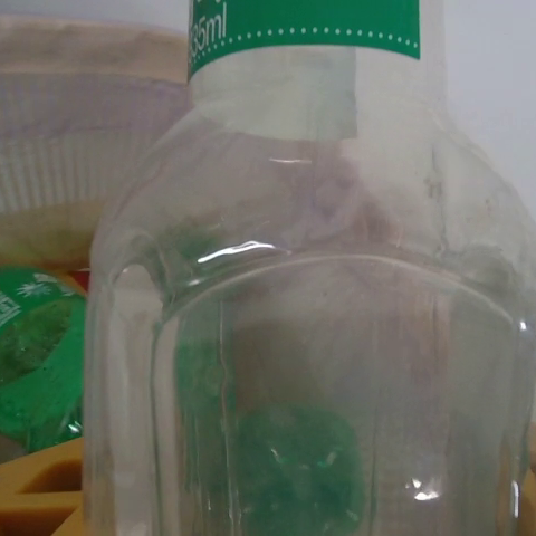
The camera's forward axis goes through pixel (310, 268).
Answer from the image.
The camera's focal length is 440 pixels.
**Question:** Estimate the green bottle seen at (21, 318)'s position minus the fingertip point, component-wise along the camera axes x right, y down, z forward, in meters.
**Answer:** (-0.116, -0.015, 0.078)

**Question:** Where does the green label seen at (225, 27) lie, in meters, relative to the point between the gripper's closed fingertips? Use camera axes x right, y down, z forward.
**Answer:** (-0.015, -0.070, -0.030)

